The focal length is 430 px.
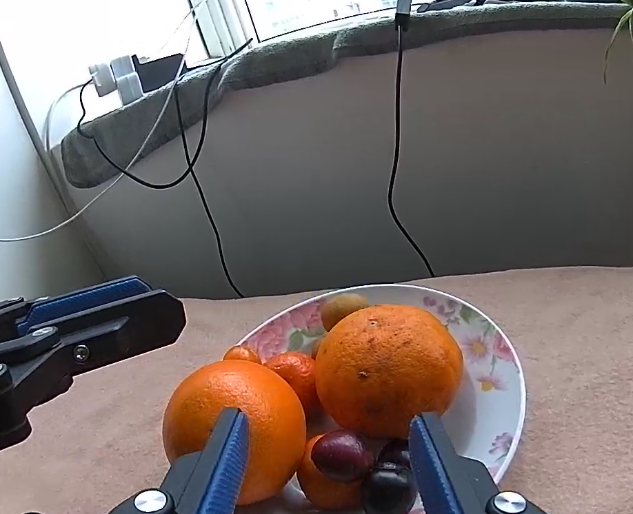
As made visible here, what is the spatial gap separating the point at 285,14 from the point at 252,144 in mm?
887

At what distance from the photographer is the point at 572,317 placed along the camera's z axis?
238mm

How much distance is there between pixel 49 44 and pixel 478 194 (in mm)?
677

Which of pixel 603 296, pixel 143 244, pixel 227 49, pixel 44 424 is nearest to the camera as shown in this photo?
pixel 603 296

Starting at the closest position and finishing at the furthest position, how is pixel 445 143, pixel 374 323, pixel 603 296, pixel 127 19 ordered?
pixel 374 323
pixel 603 296
pixel 445 143
pixel 127 19

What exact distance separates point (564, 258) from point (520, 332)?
225 mm

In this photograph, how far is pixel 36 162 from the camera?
21.10 inches

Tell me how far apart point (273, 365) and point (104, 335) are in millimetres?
121

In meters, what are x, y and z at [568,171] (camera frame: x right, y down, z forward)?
(0.248, -0.093, 0.365)

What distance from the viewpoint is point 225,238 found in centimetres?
51.4

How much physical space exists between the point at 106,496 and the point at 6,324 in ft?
0.504

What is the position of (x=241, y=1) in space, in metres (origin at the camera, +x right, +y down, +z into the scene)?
(-0.217, -0.756, 1.067)

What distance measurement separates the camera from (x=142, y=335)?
0.132 m

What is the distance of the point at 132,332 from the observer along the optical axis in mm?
129

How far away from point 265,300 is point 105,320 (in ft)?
0.785

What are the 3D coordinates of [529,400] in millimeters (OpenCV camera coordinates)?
(116, 75, 200)

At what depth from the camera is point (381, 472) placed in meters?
0.151

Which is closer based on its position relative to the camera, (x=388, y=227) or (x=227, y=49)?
(x=388, y=227)

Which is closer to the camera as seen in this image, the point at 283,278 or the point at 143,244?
the point at 283,278

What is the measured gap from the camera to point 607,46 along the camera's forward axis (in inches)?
11.45

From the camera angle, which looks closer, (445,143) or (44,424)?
(44,424)

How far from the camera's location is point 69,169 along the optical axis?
52.8 cm

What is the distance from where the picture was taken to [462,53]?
1.123 ft
